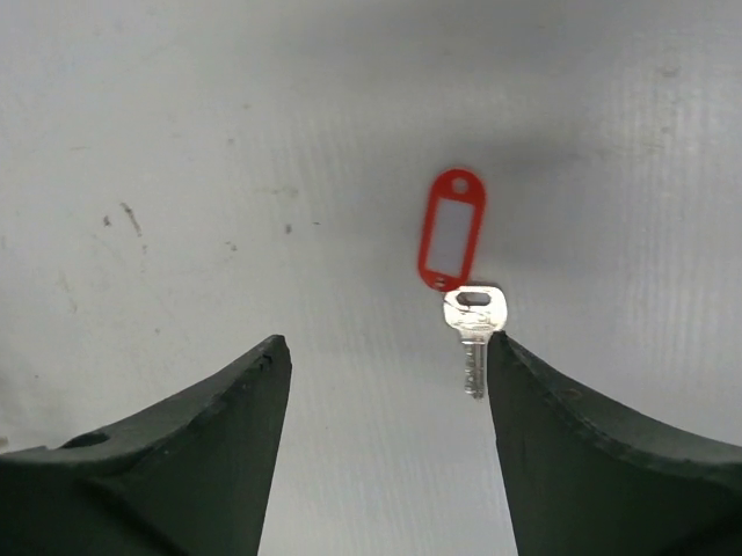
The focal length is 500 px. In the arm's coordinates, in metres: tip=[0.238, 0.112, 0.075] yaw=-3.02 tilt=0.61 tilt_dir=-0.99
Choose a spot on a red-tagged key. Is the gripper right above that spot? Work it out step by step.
Red-tagged key: at (457, 197)
Spot straight below the gripper: (432, 279)
Offset right in the image ≈ 0.009 m
Offset up in the image ≈ 0.034 m
Image right, in the arm's axes = (cos(yaw), sin(yaw)) = (cos(-3.02), sin(-3.02)) = (-0.993, -0.121)
Image up, in the arm's axes = (-sin(yaw), cos(yaw)) = (0.121, -0.993)
Move = offset right × image right + offset up × image up = 0.009 × (-0.993, -0.121) + 0.034 × (0.121, -0.993) = (-0.005, -0.035) m
Target = tip + move = (0.238, 0.112) + (-0.005, -0.035) = (0.233, 0.077) m
Distance to move = √((-0.005)² + (-0.035)²) = 0.035 m
Lined up (within 0.02 m)? 0.035 ≥ 0.02, so no
